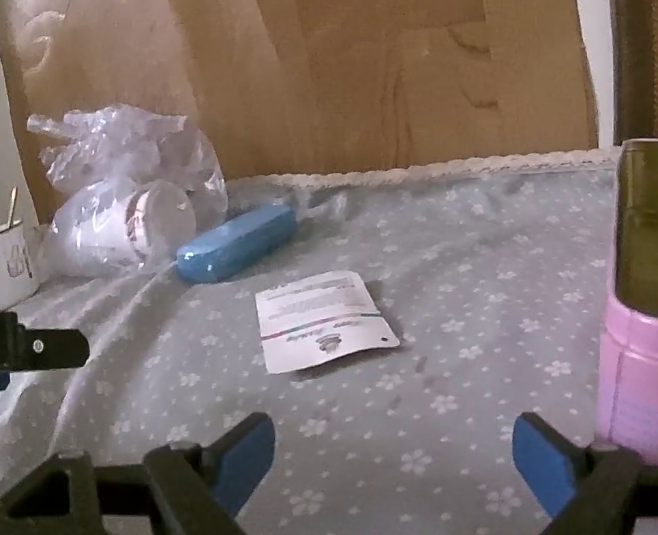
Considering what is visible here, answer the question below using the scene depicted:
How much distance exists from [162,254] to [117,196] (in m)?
0.10

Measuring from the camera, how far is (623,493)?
2.56 inches

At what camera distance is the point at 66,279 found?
1.731ft

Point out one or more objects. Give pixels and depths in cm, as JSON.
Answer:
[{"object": "white printed sachet", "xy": [324, 319], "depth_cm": 27.4}, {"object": "blue soft case", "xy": [236, 253], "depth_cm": 41.9}]

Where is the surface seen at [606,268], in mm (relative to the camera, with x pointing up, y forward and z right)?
(2, 291, 176)

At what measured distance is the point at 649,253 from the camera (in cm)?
29.4

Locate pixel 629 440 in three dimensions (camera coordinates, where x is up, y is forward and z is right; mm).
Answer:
(-48, 118, 83)

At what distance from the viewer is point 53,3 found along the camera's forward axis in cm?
53.6

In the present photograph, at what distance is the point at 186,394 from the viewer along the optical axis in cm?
25.3

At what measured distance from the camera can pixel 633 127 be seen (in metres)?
0.39

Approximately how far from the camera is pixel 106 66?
0.55 m

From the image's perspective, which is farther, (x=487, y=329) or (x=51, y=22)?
(x=51, y=22)

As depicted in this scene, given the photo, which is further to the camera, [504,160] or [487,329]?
[504,160]

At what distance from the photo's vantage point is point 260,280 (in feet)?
1.30

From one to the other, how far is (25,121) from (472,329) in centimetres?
68.8

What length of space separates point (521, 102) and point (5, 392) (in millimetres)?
489

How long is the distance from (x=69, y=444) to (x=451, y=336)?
0.664 feet
